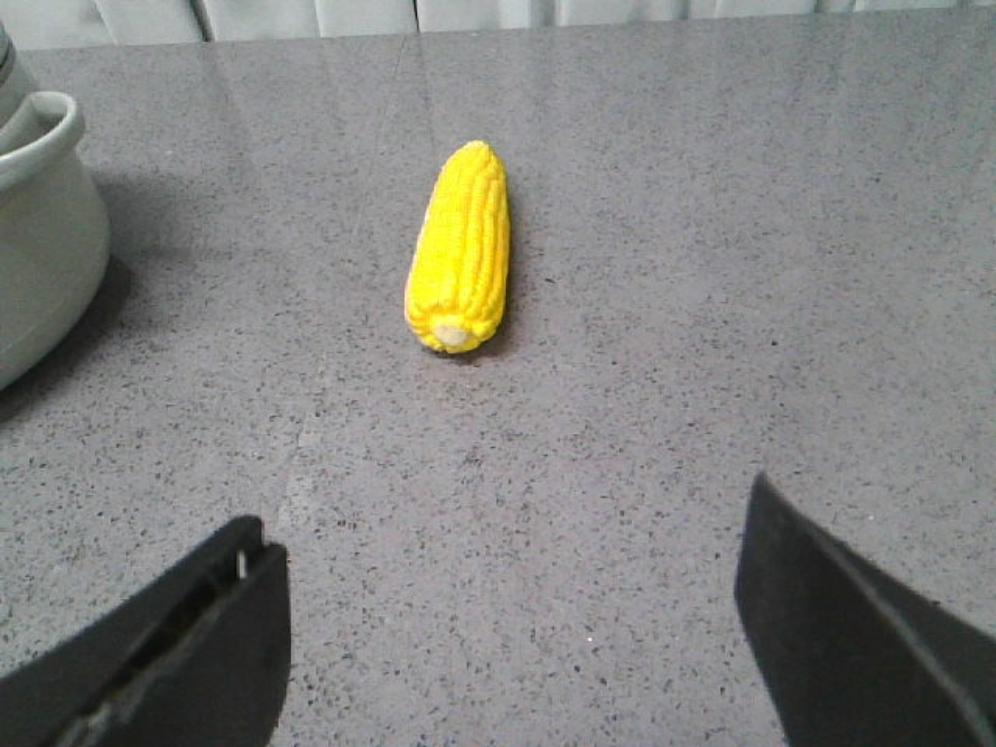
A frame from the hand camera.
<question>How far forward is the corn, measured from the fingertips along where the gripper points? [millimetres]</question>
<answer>265 millimetres ahead.</answer>
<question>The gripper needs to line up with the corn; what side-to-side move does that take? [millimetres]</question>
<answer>24 millimetres left, approximately.</answer>
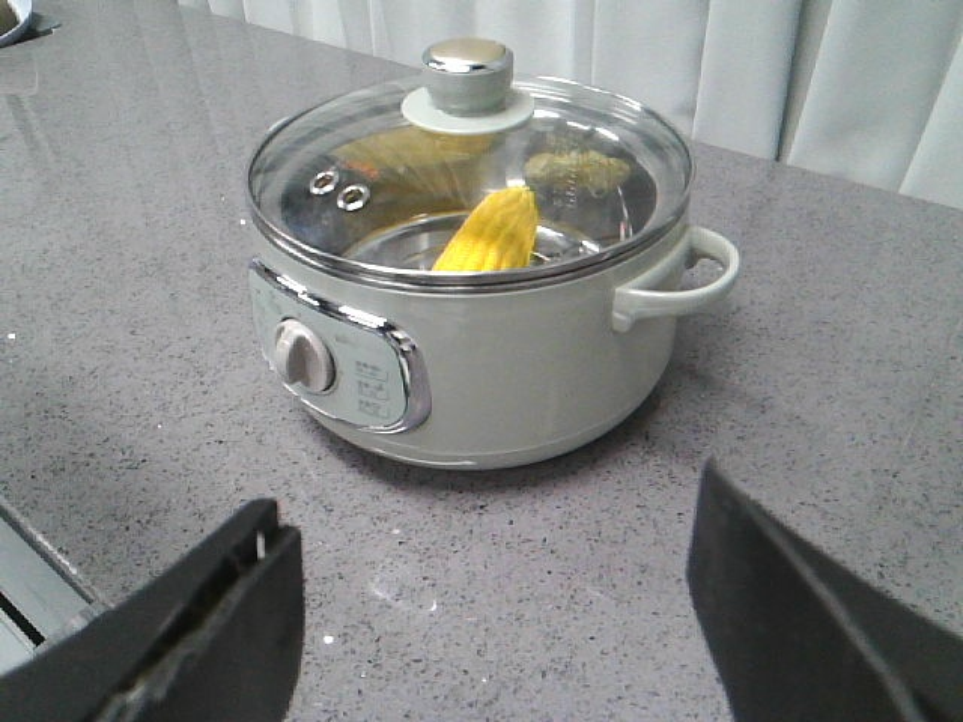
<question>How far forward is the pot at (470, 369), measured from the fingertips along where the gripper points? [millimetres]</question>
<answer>217 millimetres ahead.</answer>
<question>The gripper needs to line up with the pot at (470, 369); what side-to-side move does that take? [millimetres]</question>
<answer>8 millimetres left, approximately.</answer>
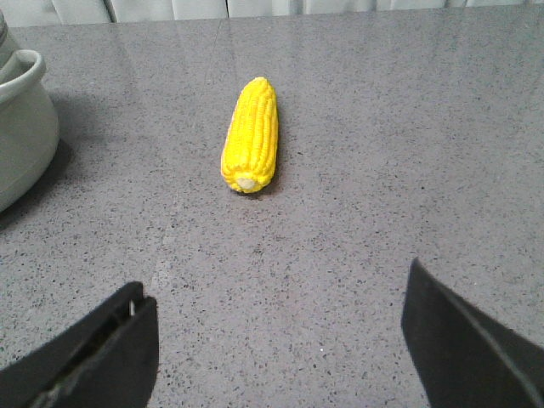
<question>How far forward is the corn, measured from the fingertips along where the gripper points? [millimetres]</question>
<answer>267 millimetres ahead.</answer>
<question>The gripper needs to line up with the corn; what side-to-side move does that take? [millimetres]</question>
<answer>24 millimetres left, approximately.</answer>
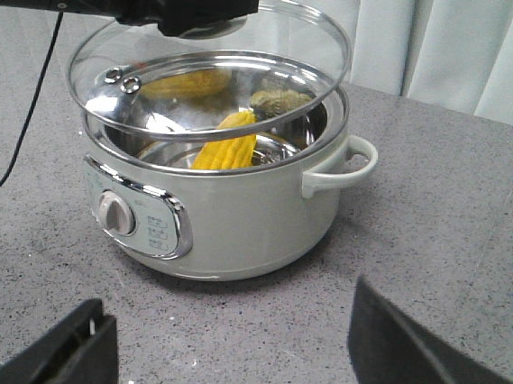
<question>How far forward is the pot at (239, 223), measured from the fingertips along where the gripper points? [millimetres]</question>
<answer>220 millimetres ahead.</answer>
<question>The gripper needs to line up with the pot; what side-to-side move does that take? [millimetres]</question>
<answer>9 millimetres right, approximately.</answer>
